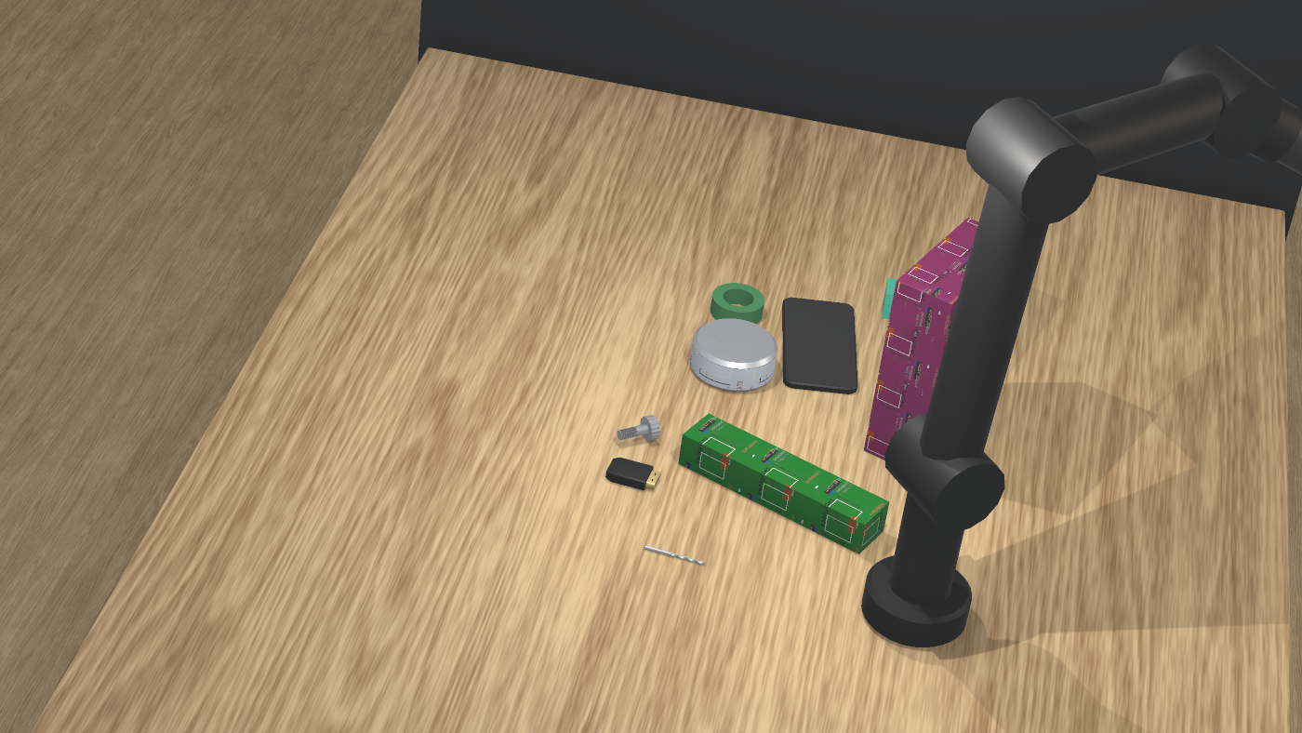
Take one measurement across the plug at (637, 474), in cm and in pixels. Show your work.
True span ≈ 4.8 cm
Edges: (608, 467), (657, 480)
Span in pixels = sqrt((657 - 608)^2 + (480 - 467)^2) = 51 px
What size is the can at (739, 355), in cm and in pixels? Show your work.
True span ≈ 8.3 cm
Edges: (691, 349), (775, 361)
Span in pixels = sqrt((775 - 691)^2 + (361 - 349)^2) = 85 px
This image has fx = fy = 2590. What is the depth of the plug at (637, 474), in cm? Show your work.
Depth = focal length * true span / span in pixels = 2590 * 4.8 / 51 = 243.8 cm
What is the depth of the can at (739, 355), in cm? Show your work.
Depth = focal length * true span / span in pixels = 2590 * 8.3 / 85 = 252.9 cm
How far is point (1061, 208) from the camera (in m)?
2.043
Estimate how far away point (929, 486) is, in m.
2.183
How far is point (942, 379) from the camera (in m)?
2.155
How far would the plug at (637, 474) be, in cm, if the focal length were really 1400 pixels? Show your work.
Depth = focal length * true span / span in pixels = 1400 * 4.8 / 51 = 131.8 cm
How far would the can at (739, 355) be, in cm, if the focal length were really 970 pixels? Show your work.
Depth = focal length * true span / span in pixels = 970 * 8.3 / 85 = 94.7 cm
